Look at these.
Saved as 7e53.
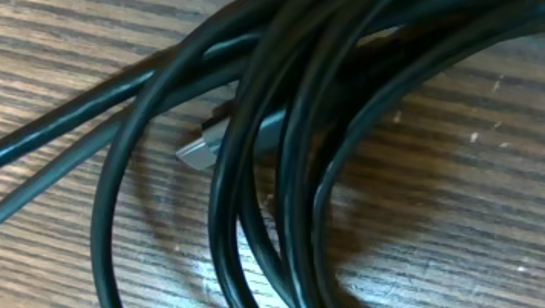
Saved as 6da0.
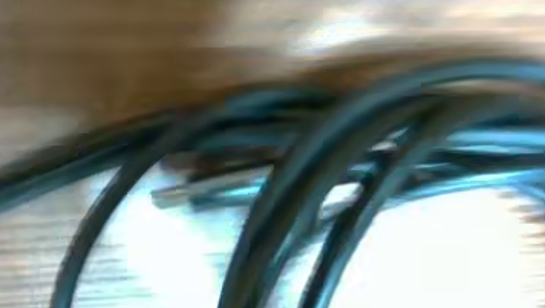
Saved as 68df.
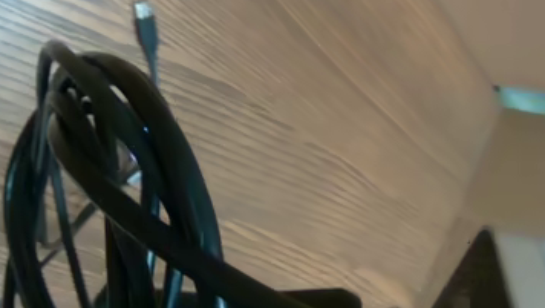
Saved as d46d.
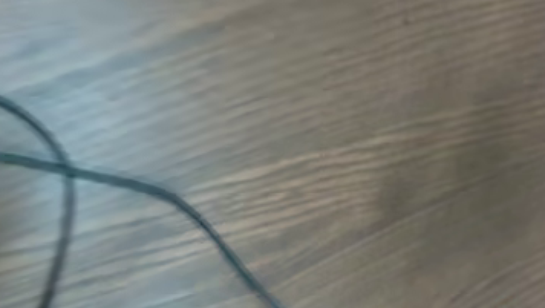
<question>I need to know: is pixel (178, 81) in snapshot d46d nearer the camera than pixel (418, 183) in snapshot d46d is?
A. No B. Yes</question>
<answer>B. Yes</answer>
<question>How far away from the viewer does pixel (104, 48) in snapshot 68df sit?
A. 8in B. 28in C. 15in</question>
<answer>C. 15in</answer>
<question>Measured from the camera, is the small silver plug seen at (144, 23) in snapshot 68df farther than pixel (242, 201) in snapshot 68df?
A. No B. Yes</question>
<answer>A. No</answer>
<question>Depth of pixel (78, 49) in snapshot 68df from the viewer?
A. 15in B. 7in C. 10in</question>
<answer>A. 15in</answer>
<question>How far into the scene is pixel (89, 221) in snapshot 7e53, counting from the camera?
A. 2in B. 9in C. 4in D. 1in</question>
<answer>C. 4in</answer>
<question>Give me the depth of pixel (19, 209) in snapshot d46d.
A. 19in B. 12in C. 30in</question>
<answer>B. 12in</answer>
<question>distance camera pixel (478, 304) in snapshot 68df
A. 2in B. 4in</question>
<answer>B. 4in</answer>
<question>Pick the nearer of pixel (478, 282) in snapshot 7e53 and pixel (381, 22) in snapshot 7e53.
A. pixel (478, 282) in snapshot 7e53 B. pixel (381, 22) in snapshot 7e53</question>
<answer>B. pixel (381, 22) in snapshot 7e53</answer>
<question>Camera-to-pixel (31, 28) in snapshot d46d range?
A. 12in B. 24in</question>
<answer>A. 12in</answer>
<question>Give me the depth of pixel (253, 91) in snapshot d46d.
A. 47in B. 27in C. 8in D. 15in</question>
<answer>D. 15in</answer>
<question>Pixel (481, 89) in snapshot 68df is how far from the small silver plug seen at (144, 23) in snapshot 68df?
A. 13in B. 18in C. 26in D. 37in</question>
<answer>C. 26in</answer>
